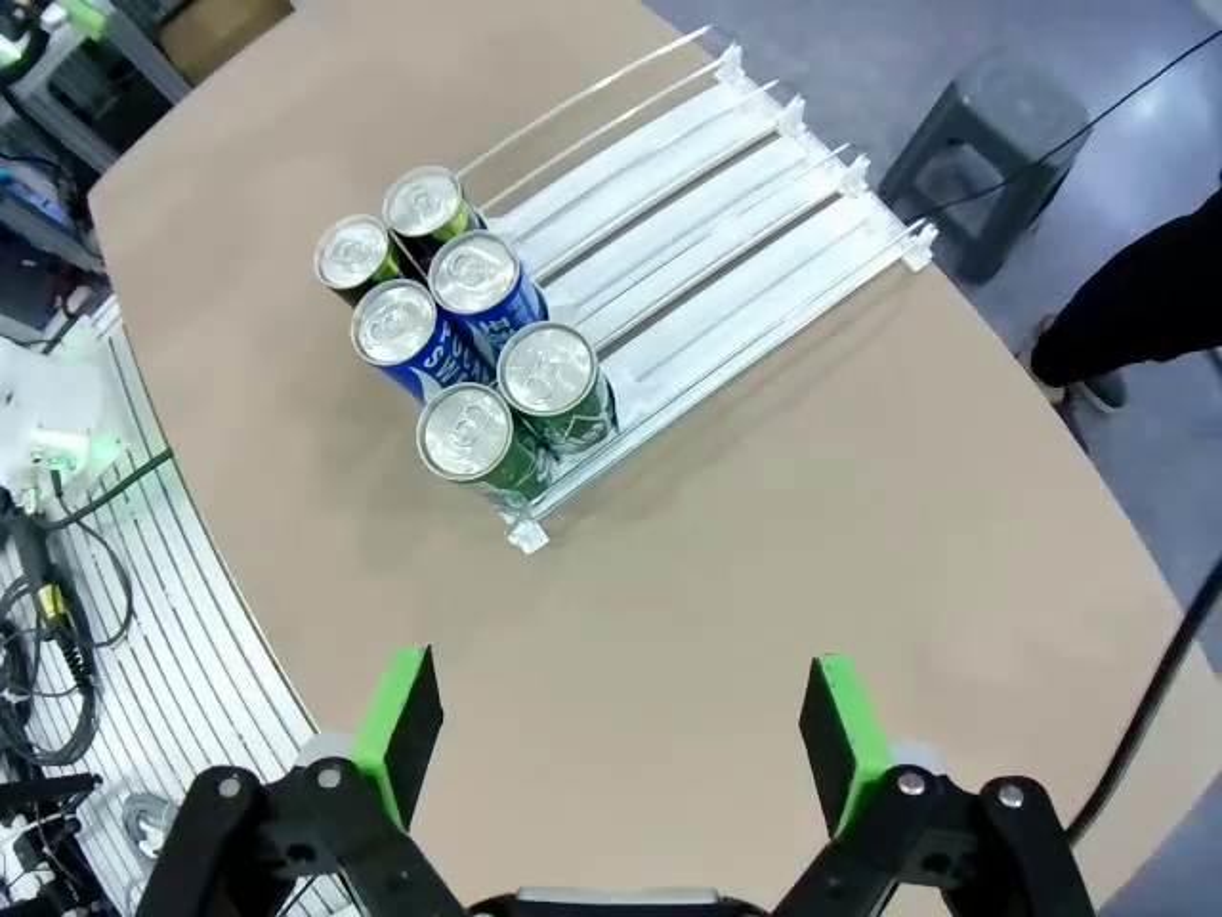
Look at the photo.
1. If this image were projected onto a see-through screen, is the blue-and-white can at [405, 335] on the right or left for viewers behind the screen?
right
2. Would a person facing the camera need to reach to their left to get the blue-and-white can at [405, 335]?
no
